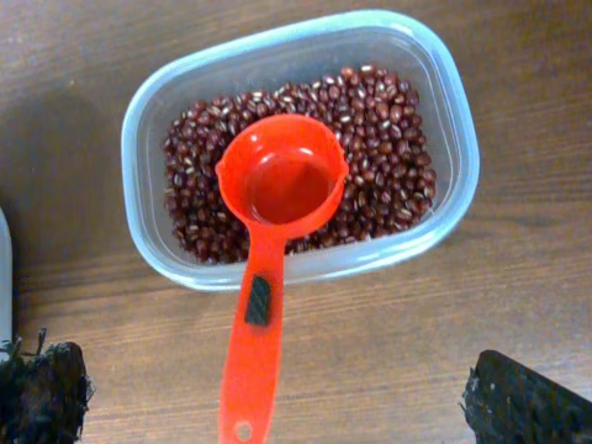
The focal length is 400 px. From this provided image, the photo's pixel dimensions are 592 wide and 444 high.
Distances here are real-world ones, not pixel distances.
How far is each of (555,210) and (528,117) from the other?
5.7 centimetres

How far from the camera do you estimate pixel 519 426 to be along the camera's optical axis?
7.8cm

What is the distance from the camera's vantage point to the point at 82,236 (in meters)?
0.27

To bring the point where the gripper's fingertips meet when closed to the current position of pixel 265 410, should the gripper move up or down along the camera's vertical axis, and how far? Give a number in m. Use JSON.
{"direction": "down", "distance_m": 0.036}

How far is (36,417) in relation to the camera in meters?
0.07

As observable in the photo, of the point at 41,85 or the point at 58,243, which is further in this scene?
the point at 41,85

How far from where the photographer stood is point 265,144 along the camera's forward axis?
198mm

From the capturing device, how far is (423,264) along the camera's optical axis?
233 millimetres

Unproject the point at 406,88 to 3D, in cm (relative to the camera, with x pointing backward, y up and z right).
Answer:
(-20.5, 6.8, 5.6)

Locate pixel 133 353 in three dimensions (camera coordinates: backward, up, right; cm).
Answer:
(-25.1, -8.4, -10.3)

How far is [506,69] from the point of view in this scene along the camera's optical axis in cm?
24.7

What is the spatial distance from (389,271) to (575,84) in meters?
0.16

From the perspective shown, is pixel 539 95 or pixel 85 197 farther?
pixel 85 197

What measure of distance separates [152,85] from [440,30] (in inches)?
7.25

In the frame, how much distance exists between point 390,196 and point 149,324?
0.17 m

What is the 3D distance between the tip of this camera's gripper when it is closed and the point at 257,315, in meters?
0.07

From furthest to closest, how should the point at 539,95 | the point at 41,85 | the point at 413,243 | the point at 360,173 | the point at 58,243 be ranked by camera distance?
the point at 41,85, the point at 58,243, the point at 539,95, the point at 360,173, the point at 413,243

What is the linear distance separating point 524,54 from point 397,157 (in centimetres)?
11.8

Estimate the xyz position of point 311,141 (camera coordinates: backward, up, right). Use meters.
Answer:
(-0.195, 0.039, 0.007)

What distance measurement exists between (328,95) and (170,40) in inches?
5.92

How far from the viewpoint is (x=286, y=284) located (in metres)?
0.18

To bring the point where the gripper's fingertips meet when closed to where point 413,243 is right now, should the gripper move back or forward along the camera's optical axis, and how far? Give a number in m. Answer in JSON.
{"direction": "forward", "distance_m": 0.072}

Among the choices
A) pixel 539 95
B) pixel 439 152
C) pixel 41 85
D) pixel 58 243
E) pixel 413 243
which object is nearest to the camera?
pixel 413 243

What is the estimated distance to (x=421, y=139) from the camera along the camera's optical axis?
0.666ft

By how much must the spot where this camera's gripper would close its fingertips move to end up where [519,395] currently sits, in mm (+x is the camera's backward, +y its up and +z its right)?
(17, 1, 46)

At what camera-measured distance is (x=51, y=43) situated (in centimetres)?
30.9
